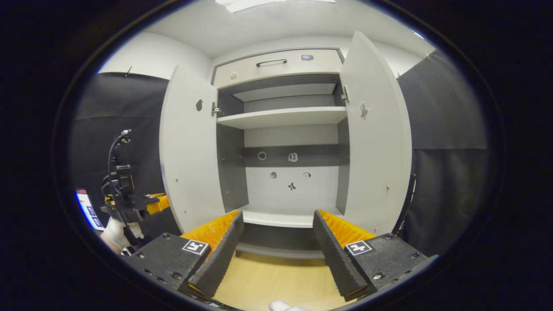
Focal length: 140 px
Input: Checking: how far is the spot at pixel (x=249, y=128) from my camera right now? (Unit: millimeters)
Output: 774 mm.
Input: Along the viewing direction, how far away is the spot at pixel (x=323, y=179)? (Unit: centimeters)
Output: 73 cm.
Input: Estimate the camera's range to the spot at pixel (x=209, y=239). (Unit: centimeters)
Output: 8 cm.
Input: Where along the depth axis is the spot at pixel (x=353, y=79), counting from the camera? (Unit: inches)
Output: 10 in.
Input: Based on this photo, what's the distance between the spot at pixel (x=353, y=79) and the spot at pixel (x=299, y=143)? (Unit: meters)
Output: 0.50 m.
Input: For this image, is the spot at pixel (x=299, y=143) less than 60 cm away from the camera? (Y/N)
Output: N.
